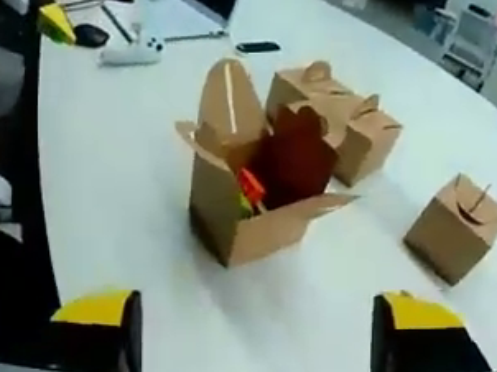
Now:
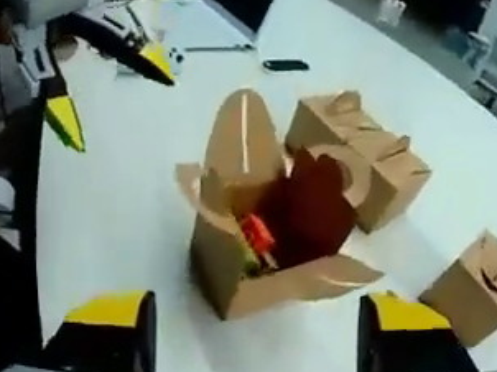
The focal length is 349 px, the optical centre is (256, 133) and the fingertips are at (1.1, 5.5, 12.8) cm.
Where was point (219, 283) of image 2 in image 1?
[219, 233]
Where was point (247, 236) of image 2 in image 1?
[241, 186]
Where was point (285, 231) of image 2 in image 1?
[274, 182]
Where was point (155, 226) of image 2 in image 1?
[153, 192]
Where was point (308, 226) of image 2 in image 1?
[293, 176]
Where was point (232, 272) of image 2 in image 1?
[230, 219]
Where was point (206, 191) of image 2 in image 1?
[201, 139]
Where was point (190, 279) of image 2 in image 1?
[191, 234]
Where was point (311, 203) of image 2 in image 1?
[295, 157]
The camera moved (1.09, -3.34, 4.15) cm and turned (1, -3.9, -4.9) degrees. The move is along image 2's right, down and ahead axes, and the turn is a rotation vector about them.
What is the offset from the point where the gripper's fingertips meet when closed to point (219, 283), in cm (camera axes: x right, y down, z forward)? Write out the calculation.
Match in image 1: (219, 233)
Lens distortion: too large to triangulate
Estimated depth ≈ 27.7 cm
Right of the camera ≈ -3.1 cm
Down from the camera ≈ 12.9 cm
Offset = (right, down, depth) - fingertips = (-3.1, 12.9, 27.7) - (1.1, 5.5, 12.8) = (-4.2, 7.4, 14.9) cm
Would the fingertips close on that exact spot? no
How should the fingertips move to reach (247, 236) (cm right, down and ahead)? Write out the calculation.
Match in image 1: (241, 186)
Lens distortion: small
Corrected for the turn = (241, 186) rotated by (-1, 3.9, 4.9) degrees = (260, 192)
Shift in y = 192 - 236 = -44 px
Pixels from centre = 192 - 133 = 59 px
Depth = (focal length * move down - pixels from centre * move ahead) / shift = (349 * (-3.34) - 59 * 4.15) / (-44) = (-1165.66 - 244.85) / (-44) = -1410.51 / (-44) = 32.1 cm
Right of the camera ≈ -0.8 cm
Down from the camera ≈ 9.7 cm
Offset = (right, down, depth) - fingertips = (-0.8, 9.7, 32.1) - (1.1, 5.5, 12.8) = (-1.9, 4.2, 19.3) cm
Would the fingertips close on that exact spot? no
